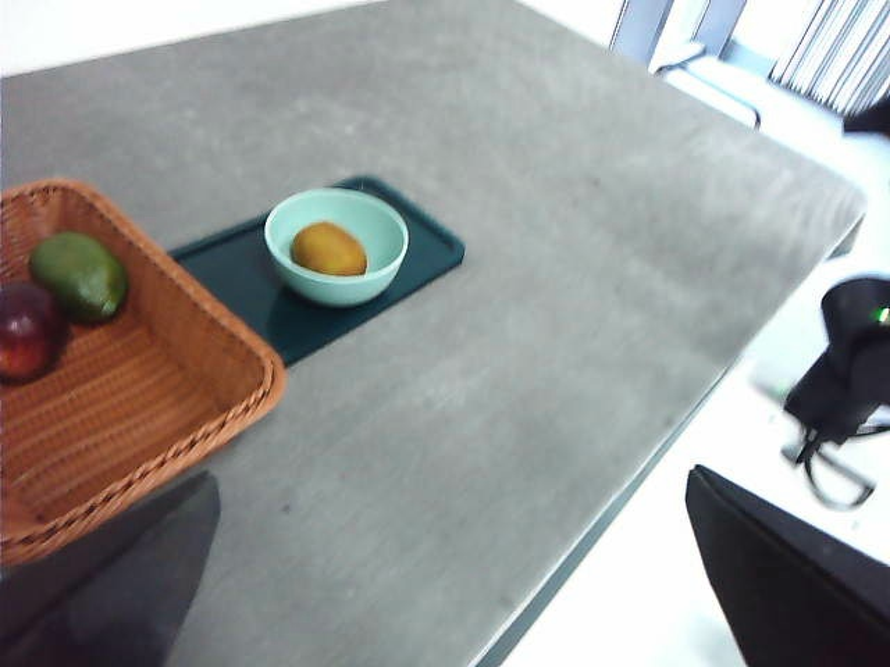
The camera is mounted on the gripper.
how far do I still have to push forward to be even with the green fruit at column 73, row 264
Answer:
13.4 in
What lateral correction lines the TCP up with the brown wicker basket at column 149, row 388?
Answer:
left: 8.8 in
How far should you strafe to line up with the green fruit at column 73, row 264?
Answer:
left: 10.9 in
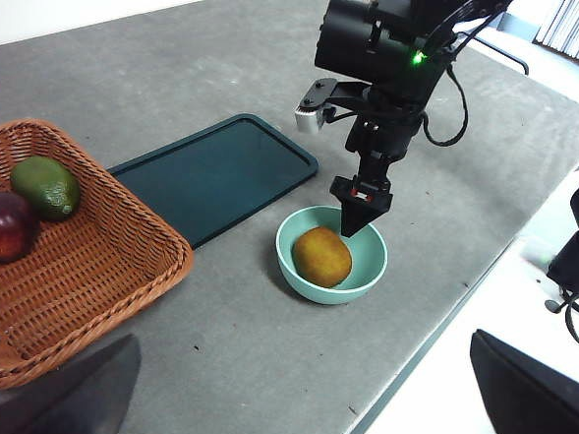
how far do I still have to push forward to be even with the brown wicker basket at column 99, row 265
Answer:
12.6 in
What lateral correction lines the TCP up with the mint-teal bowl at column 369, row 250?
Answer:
right: 2.7 in
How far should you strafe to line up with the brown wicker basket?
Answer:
left: 8.5 in
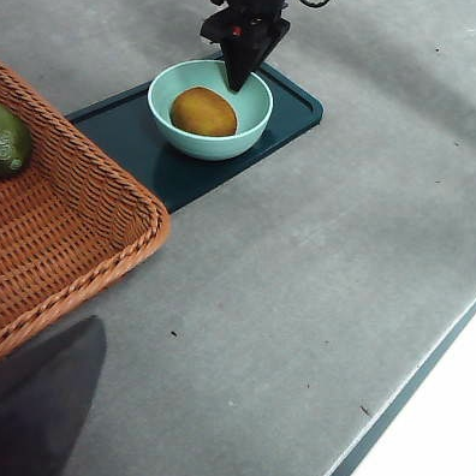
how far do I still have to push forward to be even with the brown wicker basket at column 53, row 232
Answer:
12.5 in
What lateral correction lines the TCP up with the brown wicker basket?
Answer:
left: 8.6 in
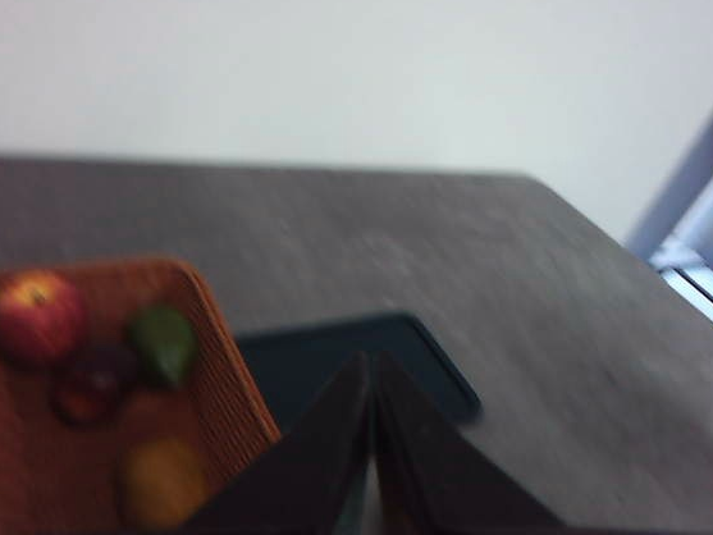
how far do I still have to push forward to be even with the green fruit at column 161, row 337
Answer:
12.6 in
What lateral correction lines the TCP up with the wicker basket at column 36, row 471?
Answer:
left: 9.5 in
